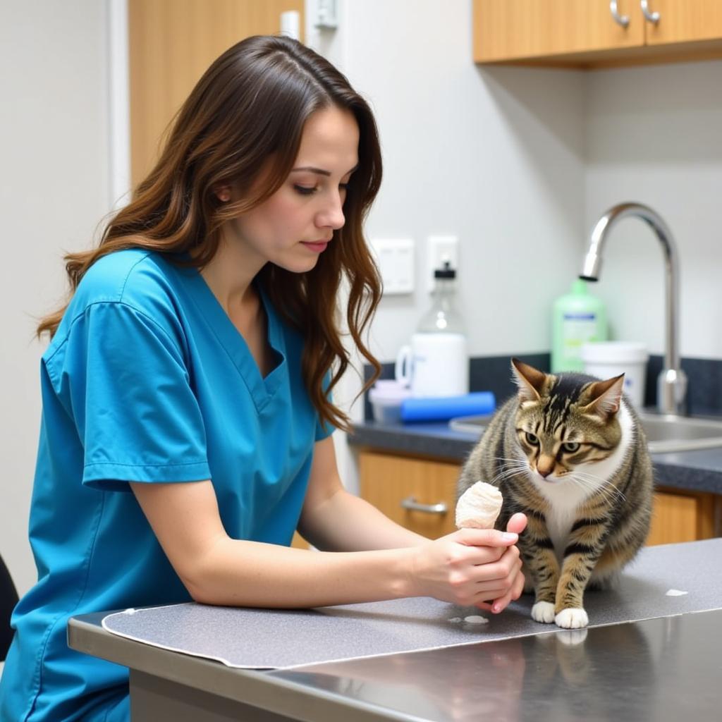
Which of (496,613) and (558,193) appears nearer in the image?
(496,613)

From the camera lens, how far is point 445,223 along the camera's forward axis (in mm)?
2793

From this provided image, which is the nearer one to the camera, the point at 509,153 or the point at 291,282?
the point at 291,282

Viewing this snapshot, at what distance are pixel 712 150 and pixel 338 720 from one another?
6.99 feet

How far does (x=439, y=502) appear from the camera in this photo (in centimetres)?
247

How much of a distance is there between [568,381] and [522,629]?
26 cm

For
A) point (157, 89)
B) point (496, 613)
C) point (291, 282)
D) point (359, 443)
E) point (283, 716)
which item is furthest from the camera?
point (157, 89)

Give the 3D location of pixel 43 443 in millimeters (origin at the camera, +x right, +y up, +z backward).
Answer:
(-370, -97, -1440)

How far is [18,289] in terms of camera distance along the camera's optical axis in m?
3.02

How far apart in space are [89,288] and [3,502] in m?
1.79

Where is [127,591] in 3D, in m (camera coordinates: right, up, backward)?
(-0.26, -0.26, -1.38)

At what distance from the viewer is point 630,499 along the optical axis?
4.33ft

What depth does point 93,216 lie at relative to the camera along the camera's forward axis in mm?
3158

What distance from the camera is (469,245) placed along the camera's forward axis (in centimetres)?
284

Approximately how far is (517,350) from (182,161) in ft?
5.28

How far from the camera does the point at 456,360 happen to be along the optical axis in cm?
271

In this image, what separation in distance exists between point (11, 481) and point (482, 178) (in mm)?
1346

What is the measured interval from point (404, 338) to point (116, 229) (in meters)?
1.35

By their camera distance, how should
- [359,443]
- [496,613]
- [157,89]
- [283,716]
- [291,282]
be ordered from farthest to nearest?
[157,89]
[359,443]
[291,282]
[496,613]
[283,716]

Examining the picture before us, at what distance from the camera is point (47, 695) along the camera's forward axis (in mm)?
1380

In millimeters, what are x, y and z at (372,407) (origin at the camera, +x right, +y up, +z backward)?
(25, -100, -2664)

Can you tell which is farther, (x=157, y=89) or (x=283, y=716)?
(x=157, y=89)

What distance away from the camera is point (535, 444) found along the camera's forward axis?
4.12 feet
